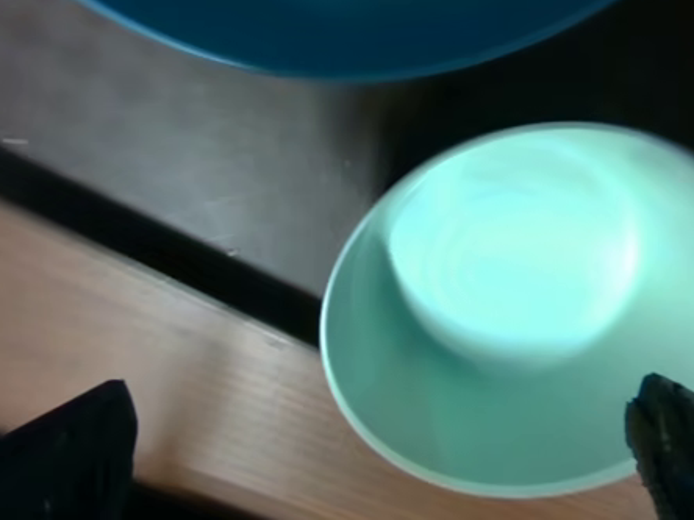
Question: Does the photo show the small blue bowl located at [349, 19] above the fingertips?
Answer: yep

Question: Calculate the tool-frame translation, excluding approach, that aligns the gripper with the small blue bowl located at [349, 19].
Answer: 0.007m to the left, then 0.068m up

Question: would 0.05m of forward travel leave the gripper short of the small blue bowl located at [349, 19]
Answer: yep

